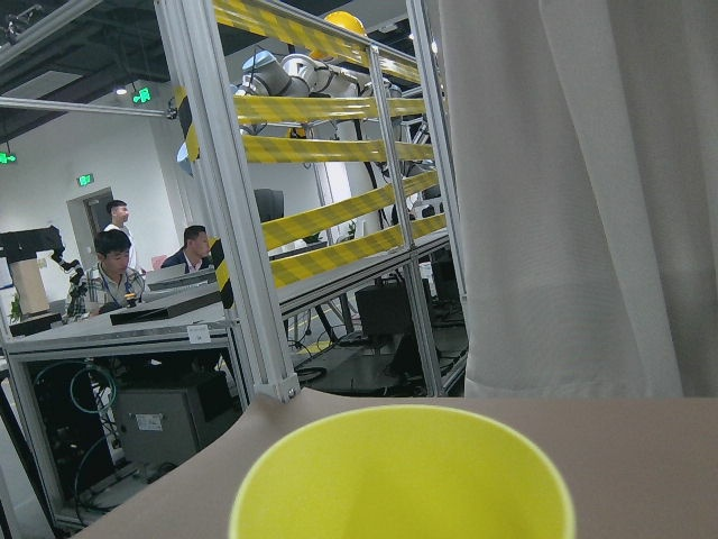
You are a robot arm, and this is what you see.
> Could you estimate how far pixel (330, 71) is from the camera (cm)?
Pixel (330, 71) sits about 217 centimeters away.
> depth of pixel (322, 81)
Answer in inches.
Looks like 84 inches.
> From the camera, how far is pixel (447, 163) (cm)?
About 102 centimeters.
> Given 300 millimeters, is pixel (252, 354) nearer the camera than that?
No.
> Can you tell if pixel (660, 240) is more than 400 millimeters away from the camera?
Yes.
